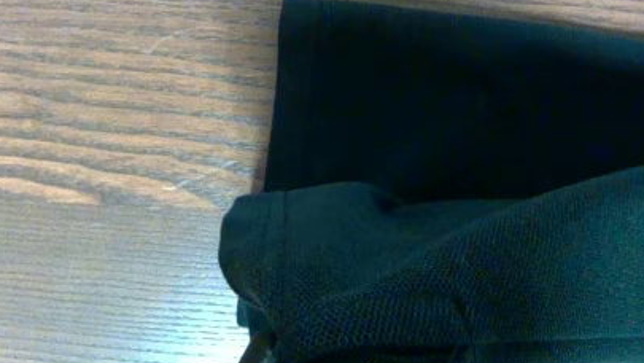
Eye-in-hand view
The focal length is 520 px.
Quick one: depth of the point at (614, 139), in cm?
Approximately 26.2 centimeters
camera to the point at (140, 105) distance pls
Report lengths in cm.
Approximately 26.0 centimeters
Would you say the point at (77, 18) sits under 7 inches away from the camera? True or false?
False
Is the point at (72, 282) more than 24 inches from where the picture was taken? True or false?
False
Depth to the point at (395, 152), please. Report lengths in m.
Approximately 0.258 meters
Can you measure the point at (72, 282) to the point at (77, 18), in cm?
Approximately 13.6 centimeters
